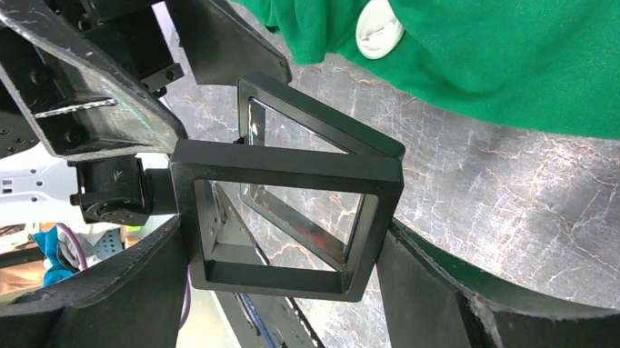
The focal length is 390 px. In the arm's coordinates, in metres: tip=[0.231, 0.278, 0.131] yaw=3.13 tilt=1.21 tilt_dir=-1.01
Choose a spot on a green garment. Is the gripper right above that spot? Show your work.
Green garment: at (535, 49)
Going straight down, the gripper lands at: (283, 221)
Gap right in the image ≈ 0.041 m
Gap up in the image ≈ 0.077 m
Image right, in the arm's axes = (cos(yaw), sin(yaw)) = (cos(3.13), sin(3.13)) = (-1.000, 0.012)
Image up, in the arm's axes = (-sin(yaw), cos(yaw)) = (-0.012, -1.000)
Move = gap right × image right + gap up × image up = 0.041 × (-1.000, 0.012) + 0.077 × (-0.012, -1.000) = (-0.042, -0.077) m
Goal = tip + move = (0.231, 0.278) + (-0.042, -0.077) = (0.189, 0.201) m
Length of the move = √((-0.042)² + (-0.077)²) = 0.088 m
Lined up (within 0.02 m)? 0.088 ≥ 0.02, so no
